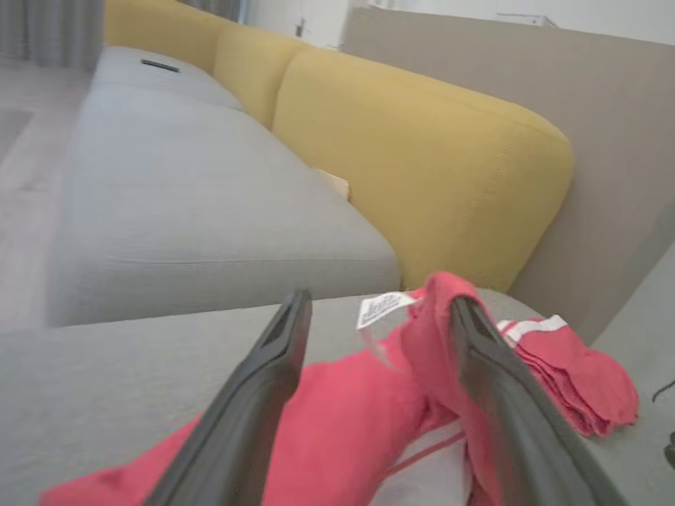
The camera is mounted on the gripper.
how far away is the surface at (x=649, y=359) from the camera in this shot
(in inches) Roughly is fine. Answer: 31
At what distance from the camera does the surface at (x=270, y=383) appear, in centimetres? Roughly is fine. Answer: 8
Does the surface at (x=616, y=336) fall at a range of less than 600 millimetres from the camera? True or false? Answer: false
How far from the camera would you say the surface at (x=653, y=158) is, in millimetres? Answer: 612
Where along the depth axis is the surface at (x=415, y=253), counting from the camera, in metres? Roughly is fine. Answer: 0.74
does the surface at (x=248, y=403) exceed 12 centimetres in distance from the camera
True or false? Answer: false
